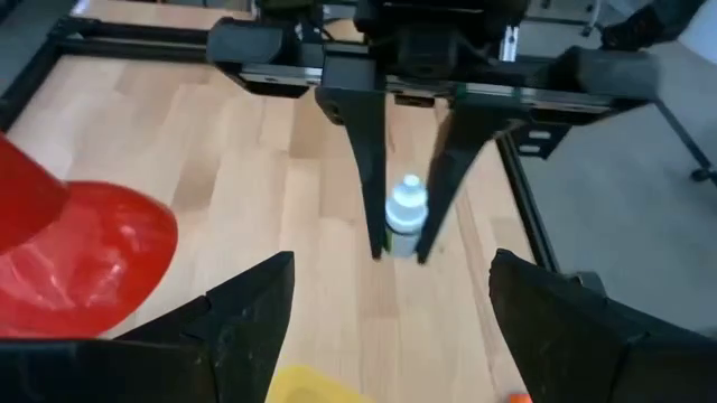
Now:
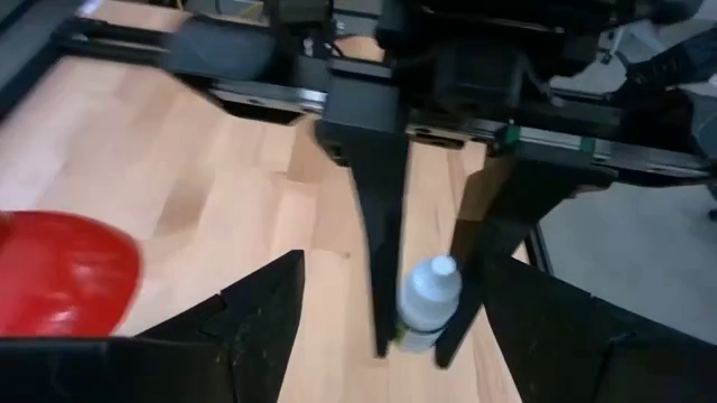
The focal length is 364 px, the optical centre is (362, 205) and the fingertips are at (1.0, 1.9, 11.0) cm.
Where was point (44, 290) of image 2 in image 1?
[98, 249]
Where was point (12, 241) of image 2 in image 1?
[67, 208]
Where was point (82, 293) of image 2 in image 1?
[129, 252]
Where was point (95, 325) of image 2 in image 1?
[142, 279]
